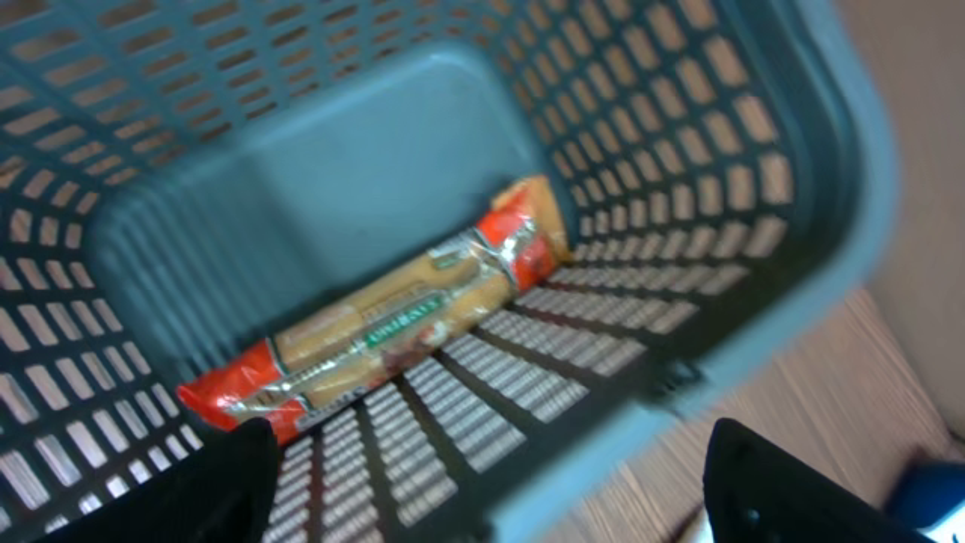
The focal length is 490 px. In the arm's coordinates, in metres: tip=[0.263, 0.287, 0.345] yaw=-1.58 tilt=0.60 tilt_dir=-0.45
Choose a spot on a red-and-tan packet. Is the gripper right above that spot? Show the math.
Red-and-tan packet: at (391, 326)
Going straight down, the gripper lands at: (375, 347)
Offset right in the picture ≈ 0.012 m
Offset up in the picture ≈ 0.016 m
Picture right, in the arm's axes = (cos(yaw), sin(yaw)) = (cos(-1.58), sin(-1.58)) = (-0.009, -1.000)
Picture up, in the arm's axes = (-sin(yaw), cos(yaw)) = (1.000, -0.009)
Move = offset right · picture right + offset up · picture up = 0.012 · (-0.009, -1.000) + 0.016 · (1.000, -0.009) = (0.016, -0.012) m
New position = tip + move = (0.263, 0.287) + (0.016, -0.012) = (0.279, 0.275) m
Distance to move = √(0.016² + (-0.012)²) = 0.02000 m
Lined up (within 0.02 m)? 0.02000 ≥ 0.02, so no
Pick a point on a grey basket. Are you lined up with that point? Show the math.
Grey basket: at (784, 196)
Going straight down, the gripper lands at: (375, 347)
Offset right in the picture ≈ 0.204 m
Offset up in the picture ≈ 0.091 m
Picture right, in the arm's axes = (cos(yaw), sin(yaw)) = (cos(-1.58), sin(-1.58)) = (-0.009, -1.000)
Picture up, in the arm's axes = (-sin(yaw), cos(yaw)) = (1.000, -0.009)
Move = offset right · picture right + offset up · picture up = 0.204 · (-0.009, -1.000) + 0.091 · (1.000, -0.009) = (0.089, -0.205) m
New position = tip + move = (0.263, 0.287) + (0.089, -0.205) = (0.352, 0.082) m
Distance to move = √(0.089² + (-0.205)²) = 0.223 m
Lined up (within 0.02 m)? 0.223 ≥ 0.02, so no
